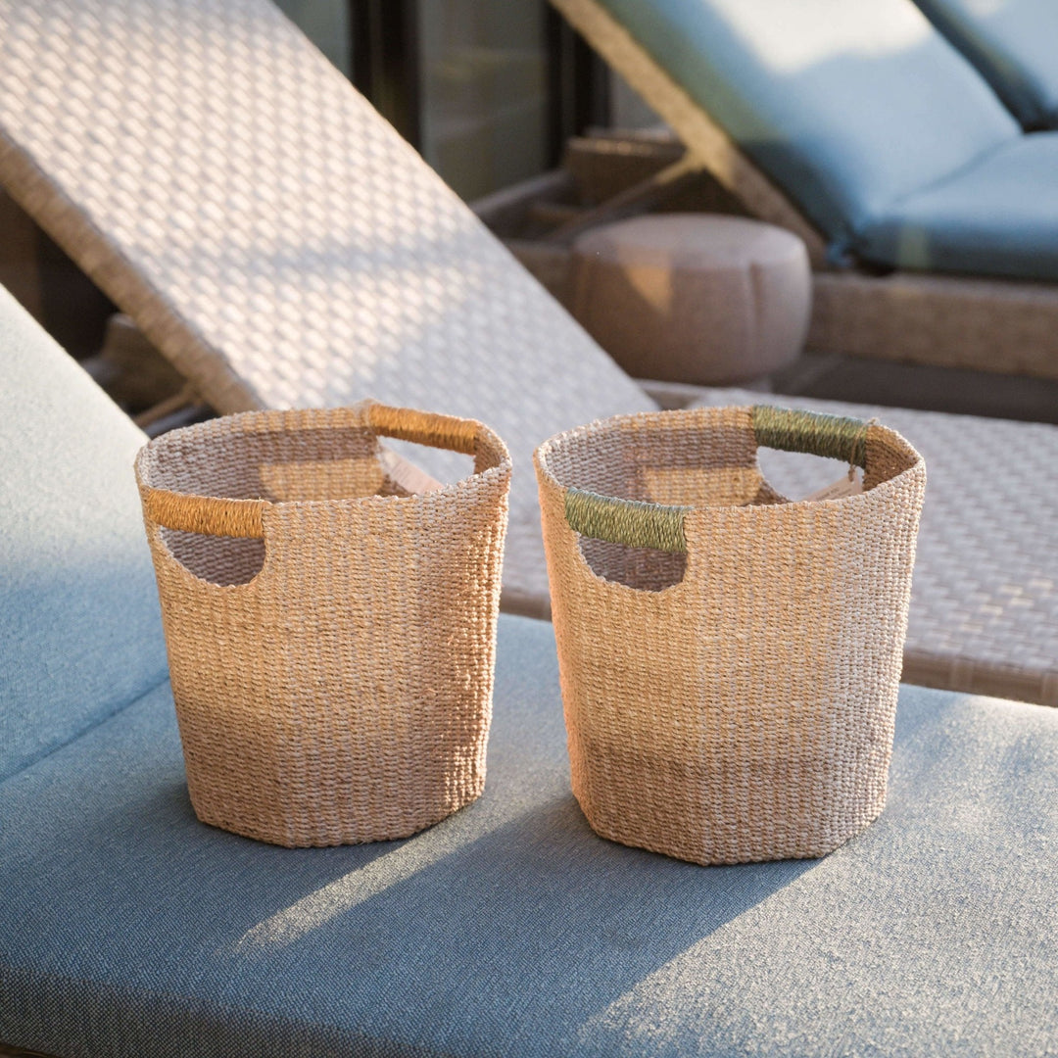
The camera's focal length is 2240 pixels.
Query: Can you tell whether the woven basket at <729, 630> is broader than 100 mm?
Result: Yes
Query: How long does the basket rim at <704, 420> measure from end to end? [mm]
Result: 271 mm
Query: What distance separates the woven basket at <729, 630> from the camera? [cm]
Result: 138.4 cm
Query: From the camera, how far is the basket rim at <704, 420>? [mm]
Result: 1615 mm
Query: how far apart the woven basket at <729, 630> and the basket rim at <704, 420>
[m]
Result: 0.270 m
